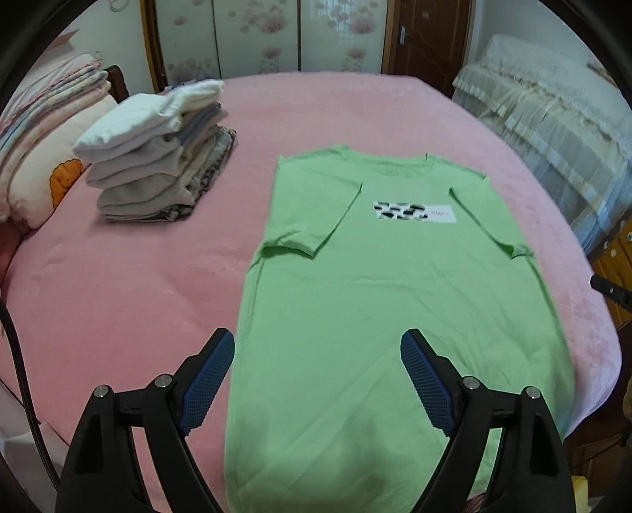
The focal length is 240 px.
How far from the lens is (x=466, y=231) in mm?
322

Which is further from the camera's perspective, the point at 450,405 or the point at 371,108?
the point at 371,108

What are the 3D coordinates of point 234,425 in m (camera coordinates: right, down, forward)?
(-0.077, 0.148, 0.182)

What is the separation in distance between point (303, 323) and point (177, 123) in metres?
0.30

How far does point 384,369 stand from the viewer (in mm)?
215

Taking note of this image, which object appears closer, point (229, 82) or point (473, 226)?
point (473, 226)

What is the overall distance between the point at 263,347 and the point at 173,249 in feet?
0.68

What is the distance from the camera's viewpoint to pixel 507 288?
0.27 m

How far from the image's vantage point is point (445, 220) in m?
0.34

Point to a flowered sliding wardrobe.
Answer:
(257, 35)

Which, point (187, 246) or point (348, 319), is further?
point (187, 246)

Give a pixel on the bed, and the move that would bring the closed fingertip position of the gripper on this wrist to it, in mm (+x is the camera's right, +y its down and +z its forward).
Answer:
(138, 296), offset (-243, 5, 134)

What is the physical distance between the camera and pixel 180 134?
0.28 m

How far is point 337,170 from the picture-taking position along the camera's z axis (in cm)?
39.8

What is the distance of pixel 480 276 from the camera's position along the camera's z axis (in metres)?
0.28

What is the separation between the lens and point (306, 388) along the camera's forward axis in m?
0.21

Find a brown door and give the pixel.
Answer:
(427, 35)

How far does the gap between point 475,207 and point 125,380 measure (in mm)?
583

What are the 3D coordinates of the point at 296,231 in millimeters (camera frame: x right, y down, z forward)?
(-25, -46, 310)

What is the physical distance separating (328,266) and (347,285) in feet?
0.11
